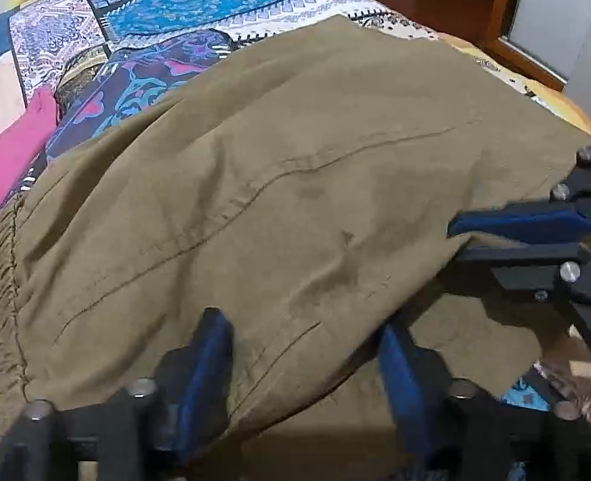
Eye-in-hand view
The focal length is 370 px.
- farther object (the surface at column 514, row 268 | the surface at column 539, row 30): the surface at column 539, row 30
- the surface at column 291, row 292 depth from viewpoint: 5 inches
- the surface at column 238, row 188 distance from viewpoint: 6 inches
